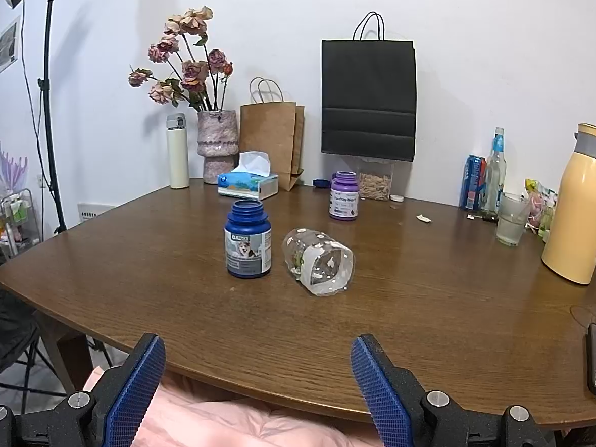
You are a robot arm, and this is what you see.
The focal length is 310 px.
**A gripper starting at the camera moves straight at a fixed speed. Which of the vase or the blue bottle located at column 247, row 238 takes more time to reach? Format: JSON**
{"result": "the vase"}

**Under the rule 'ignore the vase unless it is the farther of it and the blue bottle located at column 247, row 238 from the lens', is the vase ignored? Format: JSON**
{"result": "no"}

